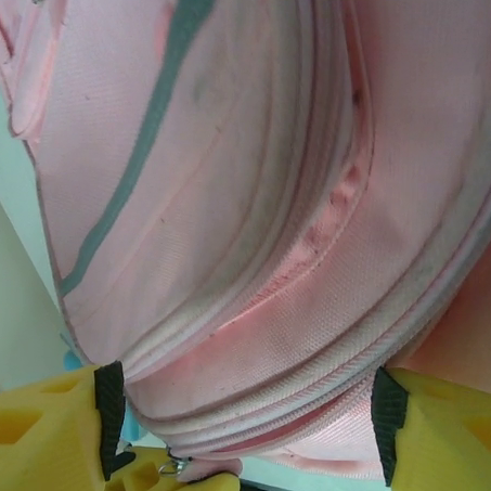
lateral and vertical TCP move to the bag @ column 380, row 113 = 29 mm right, then 54 mm up.
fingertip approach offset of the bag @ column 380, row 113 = 27 mm.
